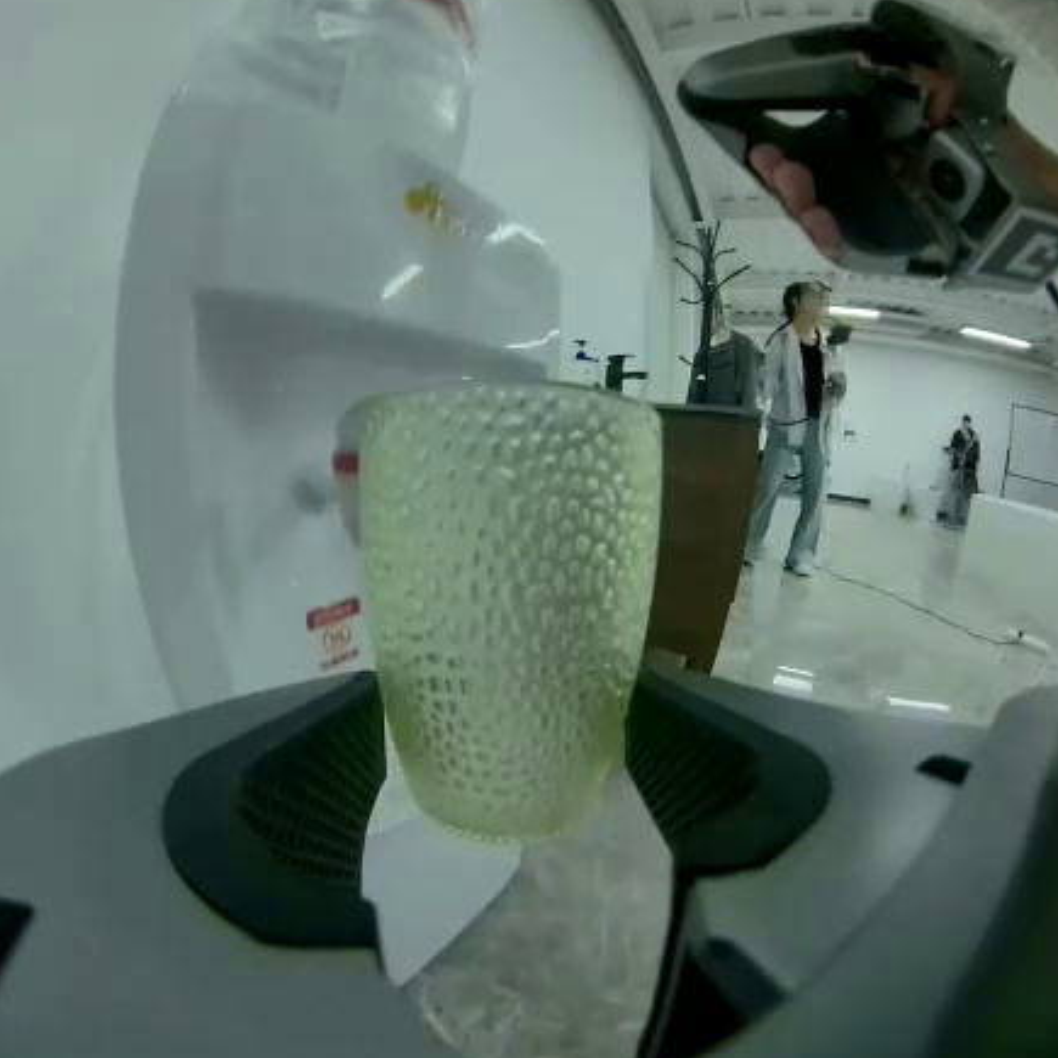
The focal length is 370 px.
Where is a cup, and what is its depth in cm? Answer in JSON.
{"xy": [507, 604], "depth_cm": 6.2}
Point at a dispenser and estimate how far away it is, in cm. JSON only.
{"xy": [285, 448], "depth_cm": 16.1}
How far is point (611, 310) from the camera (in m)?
1.179
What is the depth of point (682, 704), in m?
0.062
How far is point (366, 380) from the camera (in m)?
0.179
